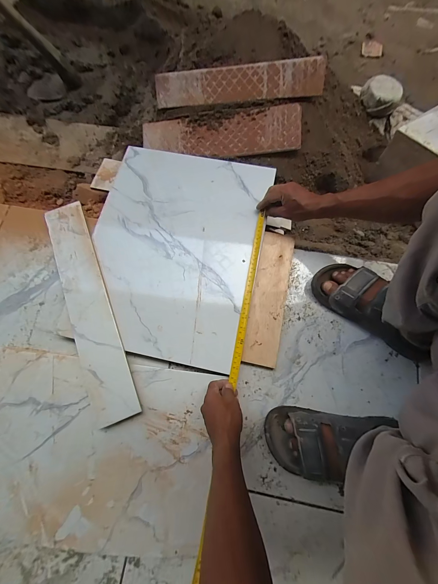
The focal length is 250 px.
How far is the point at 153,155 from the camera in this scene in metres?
0.634

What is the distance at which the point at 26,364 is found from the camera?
52.1 centimetres

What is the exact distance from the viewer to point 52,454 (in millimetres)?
473

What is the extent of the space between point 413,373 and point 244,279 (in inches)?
15.47

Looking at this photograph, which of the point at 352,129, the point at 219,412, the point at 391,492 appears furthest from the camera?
the point at 352,129

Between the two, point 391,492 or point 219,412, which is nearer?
point 391,492

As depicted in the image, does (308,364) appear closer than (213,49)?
Yes

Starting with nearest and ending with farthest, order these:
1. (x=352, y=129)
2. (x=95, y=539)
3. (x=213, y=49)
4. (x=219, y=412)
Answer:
(x=219, y=412), (x=95, y=539), (x=213, y=49), (x=352, y=129)

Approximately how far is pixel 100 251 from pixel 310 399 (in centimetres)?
54.8

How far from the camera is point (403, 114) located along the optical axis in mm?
1004

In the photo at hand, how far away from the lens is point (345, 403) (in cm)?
48.8

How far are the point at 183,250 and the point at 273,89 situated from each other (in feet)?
1.866

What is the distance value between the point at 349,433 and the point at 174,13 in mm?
1696

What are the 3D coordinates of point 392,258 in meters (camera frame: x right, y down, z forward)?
(0.482, -0.093, 0.685)

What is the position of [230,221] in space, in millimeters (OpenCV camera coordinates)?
(27, -168, 582)

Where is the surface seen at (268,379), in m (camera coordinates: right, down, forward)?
(0.103, 0.181, 0.508)

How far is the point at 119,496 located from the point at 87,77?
142.9 cm

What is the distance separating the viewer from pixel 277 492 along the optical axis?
45.8cm

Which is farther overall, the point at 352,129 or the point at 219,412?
the point at 352,129

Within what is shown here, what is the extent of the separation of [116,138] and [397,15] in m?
1.508

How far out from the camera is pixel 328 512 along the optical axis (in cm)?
44.7

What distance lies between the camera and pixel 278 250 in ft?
1.842

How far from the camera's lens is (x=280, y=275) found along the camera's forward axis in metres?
0.545
